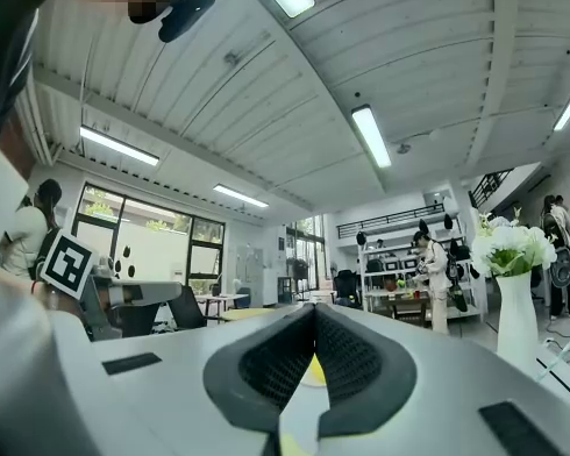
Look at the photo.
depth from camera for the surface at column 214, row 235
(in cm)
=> Close to 473.3 centimeters.
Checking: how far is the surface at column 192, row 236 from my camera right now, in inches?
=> Roughly 169.7 inches.
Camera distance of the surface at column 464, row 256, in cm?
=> I'd estimate 186.2 centimeters.
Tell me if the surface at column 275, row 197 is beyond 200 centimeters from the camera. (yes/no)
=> Yes
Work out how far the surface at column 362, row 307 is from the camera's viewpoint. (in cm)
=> It's about 316.6 centimeters away.
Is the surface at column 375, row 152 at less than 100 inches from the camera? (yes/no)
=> Yes
